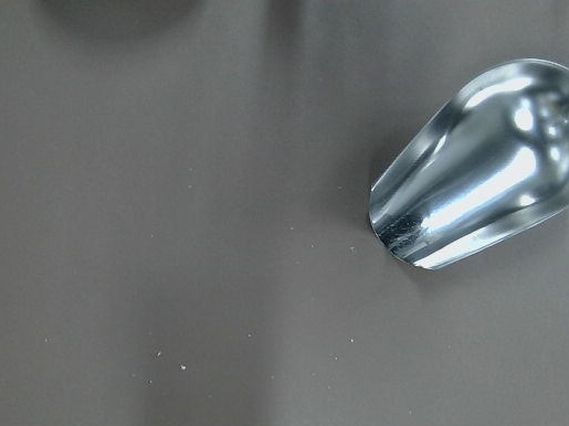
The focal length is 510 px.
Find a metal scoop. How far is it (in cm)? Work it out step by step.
Location: (507, 155)
Edge pixels: (473, 80), (542, 220)
Span in the image = √((542 − 473)² + (220 − 80)²) = 156 px
Actual span ≈ 9.7 cm
Depth = focal length × actual span ÷ span in the image = 510 × 9.7 ÷ 156 = 31.7 cm
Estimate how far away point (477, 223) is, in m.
0.32
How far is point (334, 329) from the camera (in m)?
0.35
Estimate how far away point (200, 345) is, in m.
0.36
